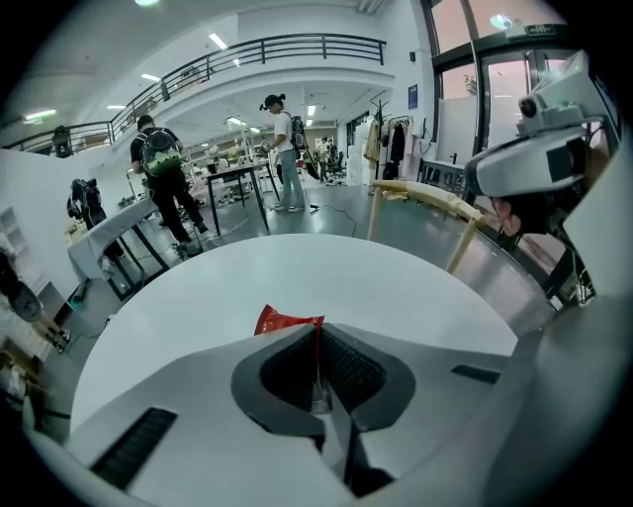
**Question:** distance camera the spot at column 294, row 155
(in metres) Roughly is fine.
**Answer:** 1.89 m

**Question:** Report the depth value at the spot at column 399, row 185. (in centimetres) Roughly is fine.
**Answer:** 52 cm

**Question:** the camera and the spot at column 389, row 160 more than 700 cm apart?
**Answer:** No

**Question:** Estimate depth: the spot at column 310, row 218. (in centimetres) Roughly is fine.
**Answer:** 218 cm

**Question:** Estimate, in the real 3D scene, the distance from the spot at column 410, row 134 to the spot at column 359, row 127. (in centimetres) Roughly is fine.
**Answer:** 212 cm

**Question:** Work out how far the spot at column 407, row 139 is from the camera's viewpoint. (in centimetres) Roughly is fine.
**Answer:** 209 cm

